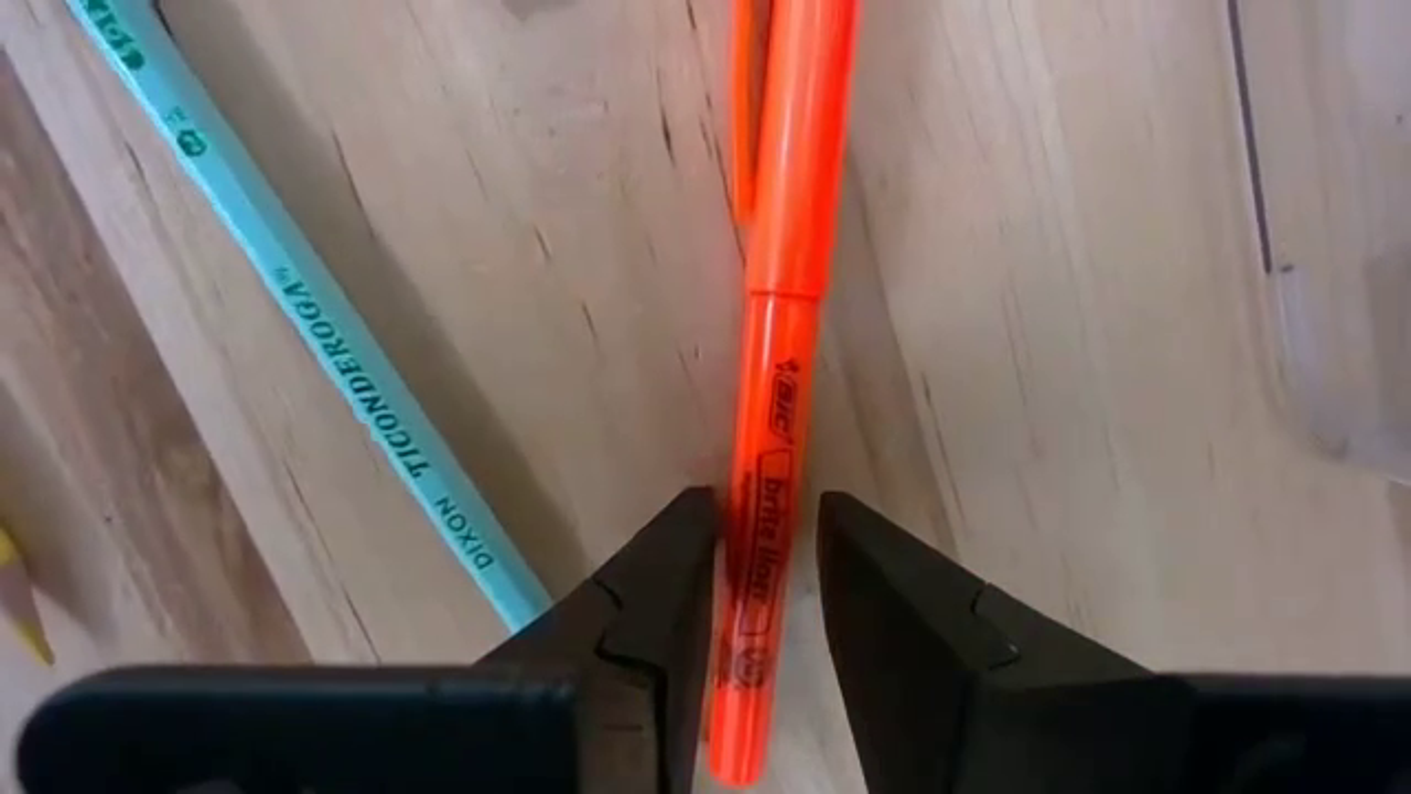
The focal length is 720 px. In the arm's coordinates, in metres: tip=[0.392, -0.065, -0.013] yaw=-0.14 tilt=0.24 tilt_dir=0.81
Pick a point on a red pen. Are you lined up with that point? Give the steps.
Red pen: at (777, 353)
Spot straight below the gripper: (776, 527)
Gap right in the image ≈ -0.003 m
Gap up in the image ≈ 0.028 m
Image right, in the arm's axes = (cos(yaw), sin(yaw)) = (cos(-0.14), sin(-0.14)) = (0.990, -0.140)
Image up, in the arm's axes = (-sin(yaw), cos(yaw)) = (0.140, 0.990)
Move = gap right · image right + gap up · image up = -0.003 · (0.990, -0.140) + 0.028 · (0.140, 0.990) = (0.001, 0.028) m
Target = tip + move = (0.392, -0.065) + (0.001, 0.028) = (0.393, -0.037) m
Distance to move = √(0.001² + 0.028²) = 0.028 m
Lined up (within 0.02 m)? 0.028 ≥ 0.02, so no
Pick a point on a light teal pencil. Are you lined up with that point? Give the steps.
Light teal pencil: at (309, 309)
Spot straight below the gripper: (776, 527)
Gap right in the image ≈ -0.062 m
Gap up in the image ≈ 0.034 m
Image right, in the arm's axes = (cos(yaw), sin(yaw)) = (cos(-0.14), sin(-0.14)) = (0.990, -0.140)
Image up, in the arm's axes = (-sin(yaw), cos(yaw)) = (0.140, 0.990)
Move = gap right · image right + gap up · image up = -0.062 · (0.990, -0.140) + 0.034 · (0.140, 0.990) = (-0.057, 0.042) m
Target = tip + move = (0.392, -0.065) + (-0.057, 0.042) = (0.335, -0.023) m
Distance to move = √((-0.057)² + 0.042²) = 0.071 m
Lined up (within 0.02 m)? 0.071 ≥ 0.02, so no
